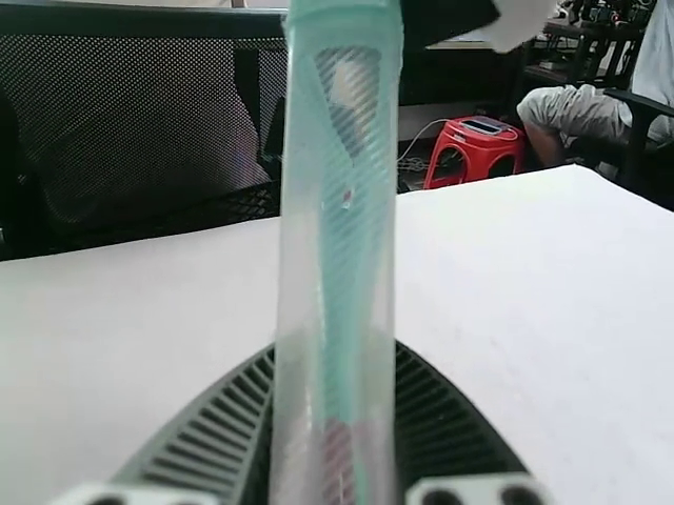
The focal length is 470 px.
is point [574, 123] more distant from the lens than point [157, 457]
yes
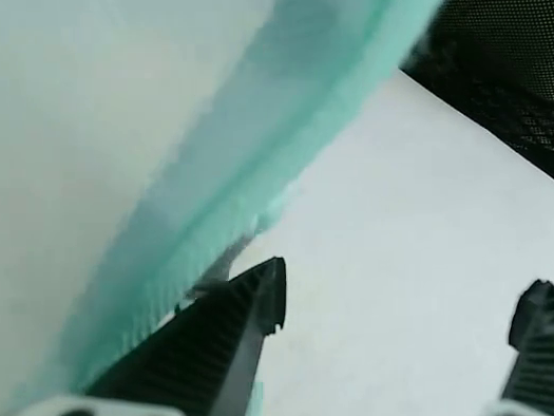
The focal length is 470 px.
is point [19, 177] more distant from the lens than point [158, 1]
no
